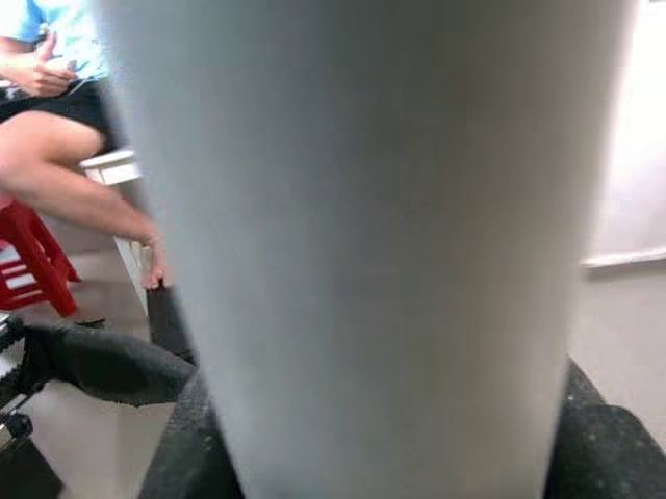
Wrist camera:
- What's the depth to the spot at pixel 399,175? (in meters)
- 0.048 meters
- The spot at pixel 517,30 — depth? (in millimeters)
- 43 millimeters
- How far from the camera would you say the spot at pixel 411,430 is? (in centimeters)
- 6.1 centimeters
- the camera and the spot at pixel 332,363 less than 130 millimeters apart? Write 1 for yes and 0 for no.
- 1
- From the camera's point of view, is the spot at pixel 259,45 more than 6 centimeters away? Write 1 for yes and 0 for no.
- 0
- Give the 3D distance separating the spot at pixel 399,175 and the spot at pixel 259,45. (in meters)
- 0.020 meters
